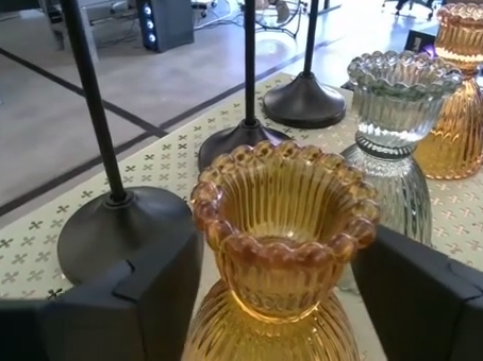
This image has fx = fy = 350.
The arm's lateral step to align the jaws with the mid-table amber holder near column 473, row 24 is 11.6 centimetres right.
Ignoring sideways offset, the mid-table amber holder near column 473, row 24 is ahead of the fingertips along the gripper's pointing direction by 10.9 centimetres.
